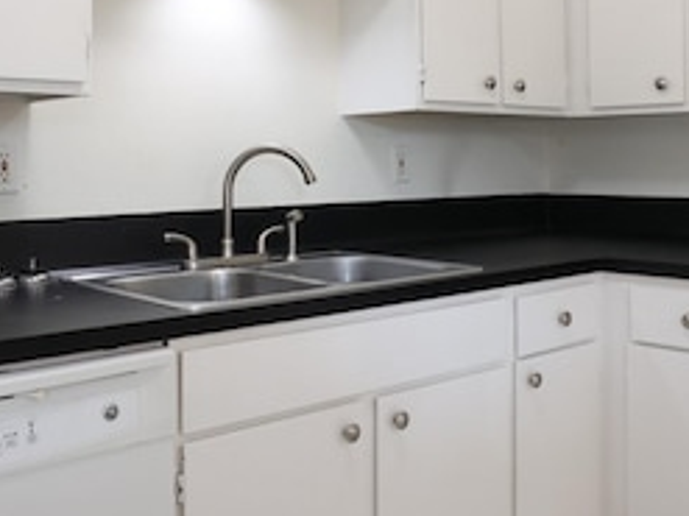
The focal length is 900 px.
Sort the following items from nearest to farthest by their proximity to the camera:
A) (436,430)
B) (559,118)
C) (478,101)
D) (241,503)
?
(241,503)
(436,430)
(478,101)
(559,118)

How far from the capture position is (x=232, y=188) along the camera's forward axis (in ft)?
7.65

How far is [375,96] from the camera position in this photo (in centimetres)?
253

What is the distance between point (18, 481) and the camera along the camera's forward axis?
4.56 feet

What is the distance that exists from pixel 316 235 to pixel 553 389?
77 cm

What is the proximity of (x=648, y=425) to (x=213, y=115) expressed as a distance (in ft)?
4.53

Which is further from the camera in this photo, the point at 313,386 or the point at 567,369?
the point at 567,369

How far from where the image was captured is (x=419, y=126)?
9.33 feet

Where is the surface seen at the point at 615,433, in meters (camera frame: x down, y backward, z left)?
(0.46, -2.44, -0.72)

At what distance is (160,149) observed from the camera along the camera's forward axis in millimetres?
2228

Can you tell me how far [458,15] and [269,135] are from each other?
0.63 meters

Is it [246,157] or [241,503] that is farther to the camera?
[246,157]

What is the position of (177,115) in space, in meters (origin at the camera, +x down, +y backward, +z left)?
(-0.37, -2.25, 0.42)

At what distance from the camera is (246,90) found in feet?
7.85

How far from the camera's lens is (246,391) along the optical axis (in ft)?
5.45

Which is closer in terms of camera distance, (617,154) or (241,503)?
(241,503)

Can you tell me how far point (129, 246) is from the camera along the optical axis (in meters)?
2.18

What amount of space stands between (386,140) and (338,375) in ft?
3.69

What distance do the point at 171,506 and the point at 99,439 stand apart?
0.65 feet

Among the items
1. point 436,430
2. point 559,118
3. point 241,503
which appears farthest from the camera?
point 559,118

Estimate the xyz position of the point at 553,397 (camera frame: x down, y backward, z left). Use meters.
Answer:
(0.34, -2.29, -0.52)

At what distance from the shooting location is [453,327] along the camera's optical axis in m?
2.03

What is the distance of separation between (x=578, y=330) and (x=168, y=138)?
3.80 feet
